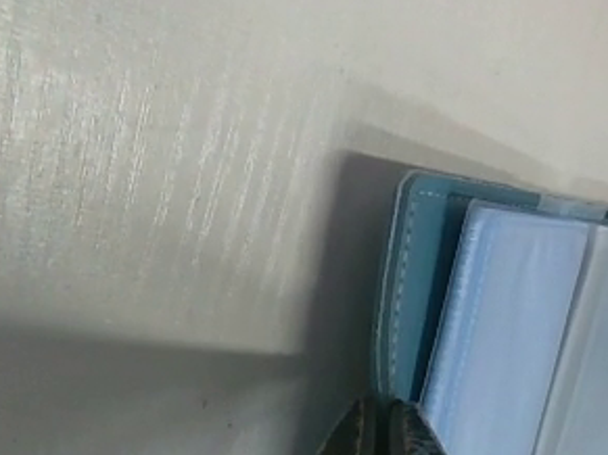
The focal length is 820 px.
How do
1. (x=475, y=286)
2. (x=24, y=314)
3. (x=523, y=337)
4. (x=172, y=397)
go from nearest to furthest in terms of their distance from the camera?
1. (x=24, y=314)
2. (x=172, y=397)
3. (x=475, y=286)
4. (x=523, y=337)

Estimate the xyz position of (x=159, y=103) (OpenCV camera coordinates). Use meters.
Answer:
(-0.021, -0.018, 0.124)

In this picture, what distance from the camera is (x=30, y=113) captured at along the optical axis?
11.1cm

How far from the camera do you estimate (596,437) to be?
9.38 inches

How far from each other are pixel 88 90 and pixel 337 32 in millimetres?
46

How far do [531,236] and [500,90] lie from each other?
0.03 metres

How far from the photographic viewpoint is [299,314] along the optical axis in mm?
152

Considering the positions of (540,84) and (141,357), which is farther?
(540,84)

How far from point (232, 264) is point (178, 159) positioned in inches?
0.82

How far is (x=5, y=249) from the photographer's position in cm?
11.3

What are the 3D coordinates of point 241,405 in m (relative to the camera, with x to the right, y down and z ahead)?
(-0.012, 0.032, 0.147)

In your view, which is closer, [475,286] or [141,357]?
[141,357]

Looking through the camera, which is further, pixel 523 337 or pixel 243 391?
pixel 523 337

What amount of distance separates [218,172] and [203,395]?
0.125 ft

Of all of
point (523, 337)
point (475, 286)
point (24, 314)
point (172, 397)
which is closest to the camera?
point (24, 314)

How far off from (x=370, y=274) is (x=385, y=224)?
0.40 inches

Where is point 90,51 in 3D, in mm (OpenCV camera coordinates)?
(-29, -23, 115)

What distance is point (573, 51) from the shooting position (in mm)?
194

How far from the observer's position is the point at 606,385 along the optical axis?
0.766 ft

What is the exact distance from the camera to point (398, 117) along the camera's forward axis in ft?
0.52

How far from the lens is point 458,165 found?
6.85 inches

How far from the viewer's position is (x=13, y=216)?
11.3 cm
